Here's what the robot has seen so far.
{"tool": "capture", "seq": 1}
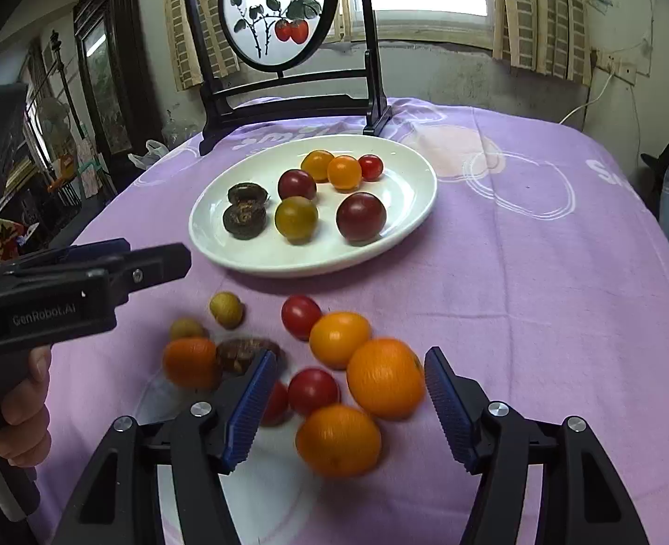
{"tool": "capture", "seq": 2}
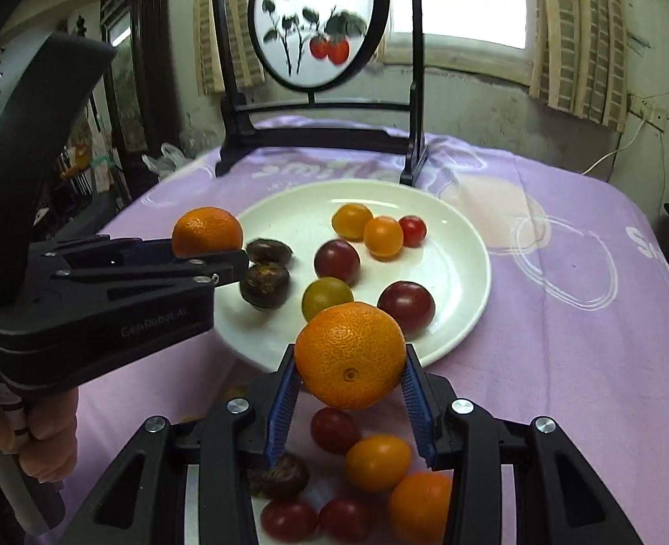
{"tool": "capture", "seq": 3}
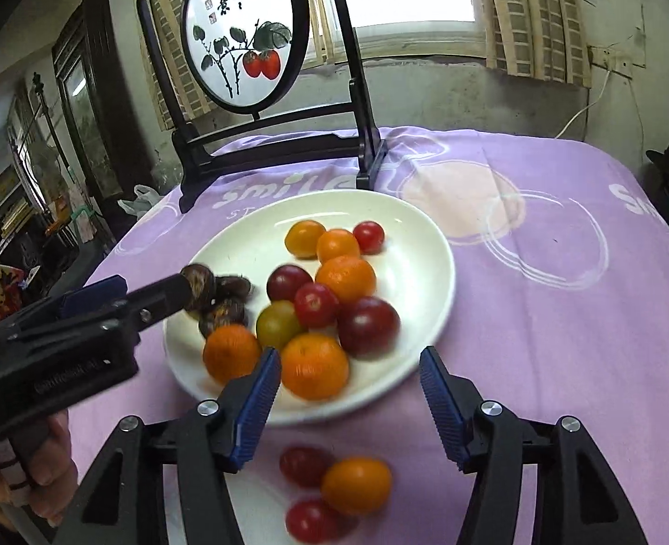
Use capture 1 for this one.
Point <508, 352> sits 16.2 cm from the camera.
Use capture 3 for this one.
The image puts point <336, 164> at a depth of 42.7 cm.
